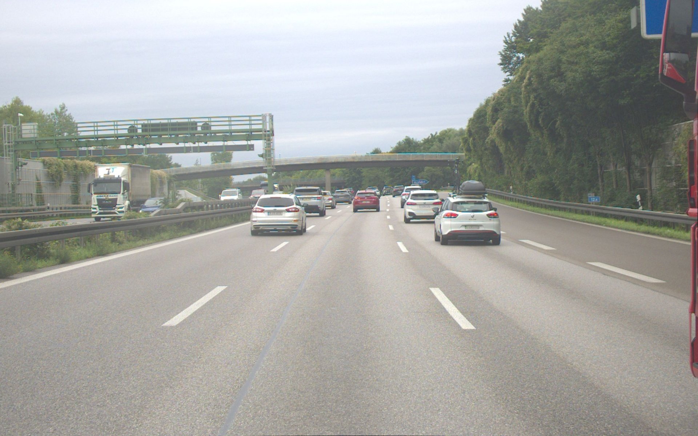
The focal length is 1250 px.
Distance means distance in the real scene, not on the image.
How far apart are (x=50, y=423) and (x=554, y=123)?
71693 millimetres

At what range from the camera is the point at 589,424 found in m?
8.33

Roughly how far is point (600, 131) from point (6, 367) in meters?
60.6

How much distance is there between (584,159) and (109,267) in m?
53.3

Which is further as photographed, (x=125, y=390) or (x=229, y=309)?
(x=229, y=309)

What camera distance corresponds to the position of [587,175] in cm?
7582

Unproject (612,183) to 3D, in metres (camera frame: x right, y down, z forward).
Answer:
(14.44, -1.63, 67.61)

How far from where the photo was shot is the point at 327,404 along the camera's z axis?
9040 mm

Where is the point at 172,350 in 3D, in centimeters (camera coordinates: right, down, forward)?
(-166, 130, 1192)

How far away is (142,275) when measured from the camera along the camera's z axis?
22334 mm

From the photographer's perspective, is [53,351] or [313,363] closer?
[313,363]

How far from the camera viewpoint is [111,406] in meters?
8.95

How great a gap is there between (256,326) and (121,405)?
17.1ft

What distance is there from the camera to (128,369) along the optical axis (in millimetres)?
10854

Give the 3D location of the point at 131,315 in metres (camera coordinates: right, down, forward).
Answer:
(-2.67, 1.26, 15.46)

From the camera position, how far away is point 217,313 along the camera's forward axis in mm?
15769

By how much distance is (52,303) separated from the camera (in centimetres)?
1683

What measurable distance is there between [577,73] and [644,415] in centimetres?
4984

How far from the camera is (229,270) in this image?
23.7m

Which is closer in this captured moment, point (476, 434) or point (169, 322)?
point (476, 434)

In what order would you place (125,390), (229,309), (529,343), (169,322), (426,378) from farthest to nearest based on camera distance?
(229,309) > (169,322) > (529,343) > (426,378) > (125,390)

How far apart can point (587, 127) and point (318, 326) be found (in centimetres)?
5973

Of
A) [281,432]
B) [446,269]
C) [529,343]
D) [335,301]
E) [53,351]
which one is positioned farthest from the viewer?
[446,269]
